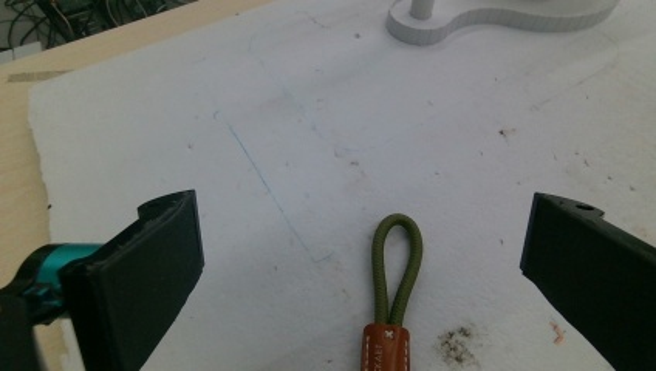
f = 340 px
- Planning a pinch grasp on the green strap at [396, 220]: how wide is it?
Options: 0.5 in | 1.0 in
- 1.0 in
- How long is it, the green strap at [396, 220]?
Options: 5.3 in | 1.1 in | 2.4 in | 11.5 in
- 2.4 in
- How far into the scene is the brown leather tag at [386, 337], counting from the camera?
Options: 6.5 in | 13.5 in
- 6.5 in
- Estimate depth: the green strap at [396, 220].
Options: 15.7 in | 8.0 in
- 8.0 in
